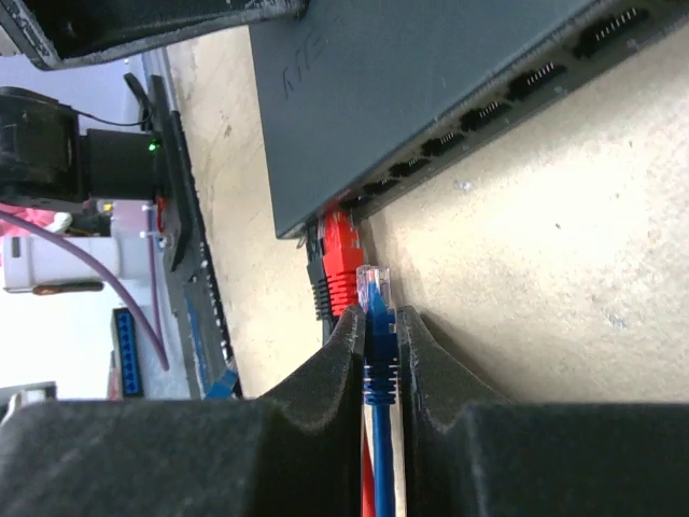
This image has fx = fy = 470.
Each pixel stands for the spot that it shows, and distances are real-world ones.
Find the distance between the point at (54, 150) and the point at (308, 217). 12.6 in
Find the distance between the point at (588, 284) and the point at (369, 270). 2.8 in
Find the distance between the point at (271, 255) and the point at (610, 266). 7.6 in
